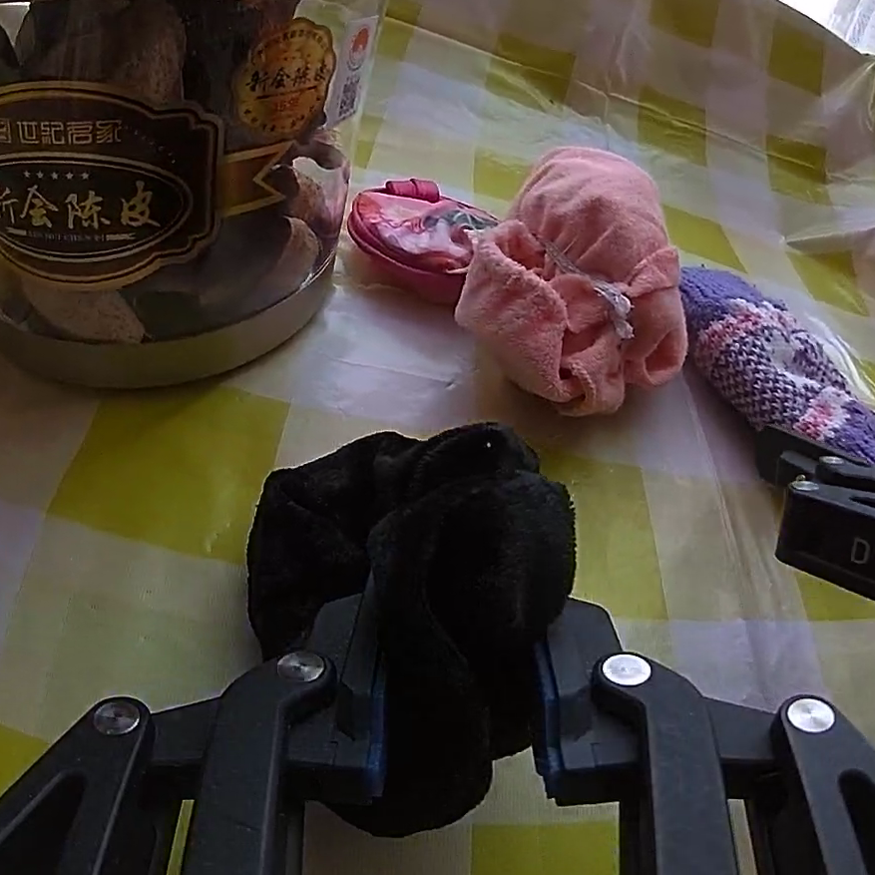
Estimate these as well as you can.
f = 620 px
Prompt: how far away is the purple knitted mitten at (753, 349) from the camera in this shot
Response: 21.3 cm.

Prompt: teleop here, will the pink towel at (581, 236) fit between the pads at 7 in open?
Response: Yes.

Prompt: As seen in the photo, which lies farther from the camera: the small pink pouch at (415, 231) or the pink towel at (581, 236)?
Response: The small pink pouch.

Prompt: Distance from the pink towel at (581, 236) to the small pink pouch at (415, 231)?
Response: 6.7 cm.

